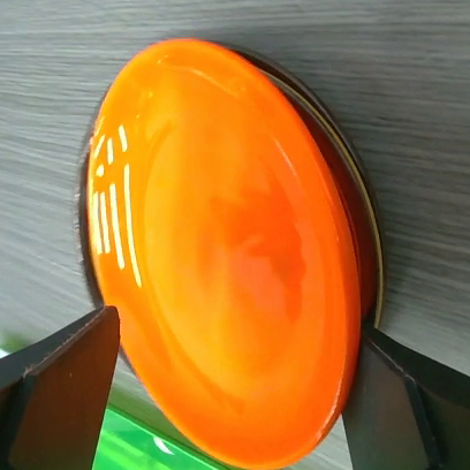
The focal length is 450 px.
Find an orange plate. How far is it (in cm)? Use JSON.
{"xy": [221, 234], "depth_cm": 16.3}
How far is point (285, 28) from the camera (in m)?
0.159
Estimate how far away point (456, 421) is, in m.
0.067
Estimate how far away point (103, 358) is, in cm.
13.2
